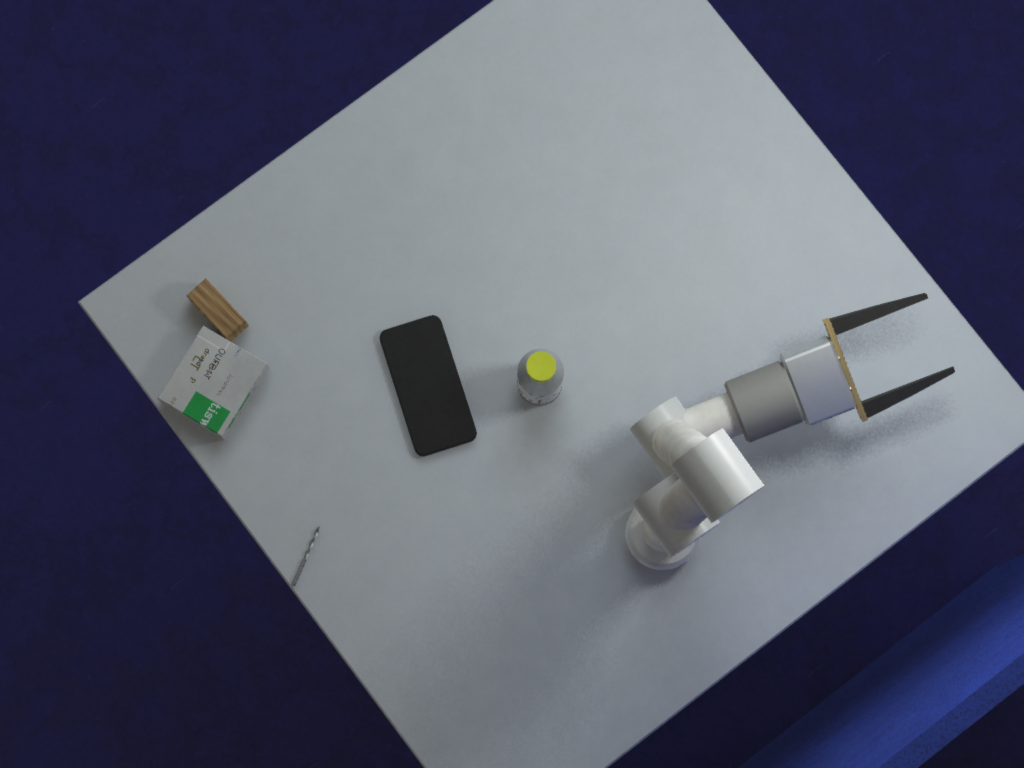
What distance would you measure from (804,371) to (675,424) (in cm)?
14.5

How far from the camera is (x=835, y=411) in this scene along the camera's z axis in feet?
7.324

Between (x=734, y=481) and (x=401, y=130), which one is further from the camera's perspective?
(x=401, y=130)

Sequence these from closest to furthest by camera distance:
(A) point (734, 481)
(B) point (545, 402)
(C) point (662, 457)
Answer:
(A) point (734, 481), (C) point (662, 457), (B) point (545, 402)

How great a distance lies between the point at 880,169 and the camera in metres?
3.064

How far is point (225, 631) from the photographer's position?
2954mm

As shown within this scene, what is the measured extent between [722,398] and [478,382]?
270mm

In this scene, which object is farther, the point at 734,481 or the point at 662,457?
the point at 662,457

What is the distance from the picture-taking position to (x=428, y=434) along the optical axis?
2325mm

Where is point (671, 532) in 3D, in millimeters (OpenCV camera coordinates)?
(151, 141, 2097)

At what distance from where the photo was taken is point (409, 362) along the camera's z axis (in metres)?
2.337

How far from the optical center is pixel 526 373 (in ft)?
7.390

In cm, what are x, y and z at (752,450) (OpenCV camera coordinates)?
(25.3, 7.0, 233.1)

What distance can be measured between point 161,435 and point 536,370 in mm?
914

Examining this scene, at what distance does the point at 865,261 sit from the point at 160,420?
3.540 ft

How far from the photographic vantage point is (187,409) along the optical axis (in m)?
2.308

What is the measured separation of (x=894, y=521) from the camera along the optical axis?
231.9 cm

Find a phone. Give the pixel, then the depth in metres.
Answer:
(428, 385), 2.333 metres
